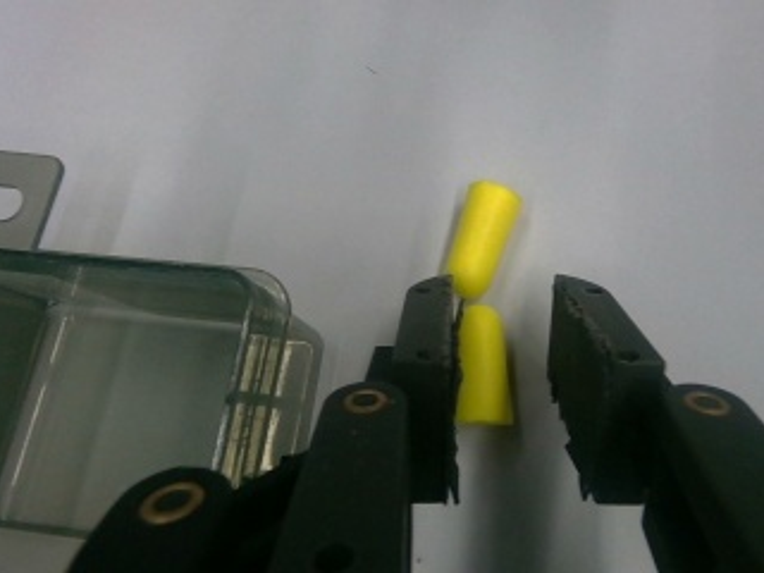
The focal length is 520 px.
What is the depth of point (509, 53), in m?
0.135
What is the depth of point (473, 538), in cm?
10.5
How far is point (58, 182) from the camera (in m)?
0.091
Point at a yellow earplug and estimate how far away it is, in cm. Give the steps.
Position in the image: (490, 208)
Endpoints: (465, 297), (498, 185)
Apparent size = √((498 − 465)² + (297 − 185)²) = 117 px
Physical size ≈ 2.5 cm
Distance = focal length × physical size ÷ apparent size = 520 × 2.5 ÷ 117 = 11.1 cm
